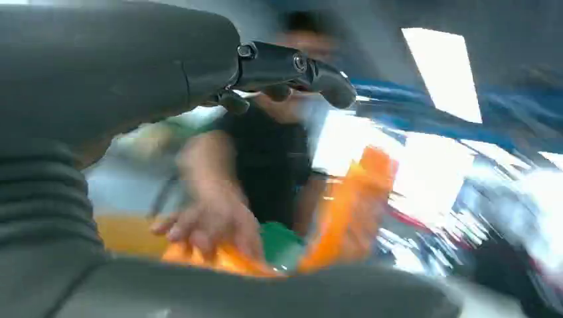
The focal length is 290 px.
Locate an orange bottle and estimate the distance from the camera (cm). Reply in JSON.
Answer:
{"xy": [352, 205], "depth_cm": 50.9}

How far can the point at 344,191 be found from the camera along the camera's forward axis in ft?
1.72

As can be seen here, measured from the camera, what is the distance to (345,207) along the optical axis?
511 mm

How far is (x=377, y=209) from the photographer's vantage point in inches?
21.51
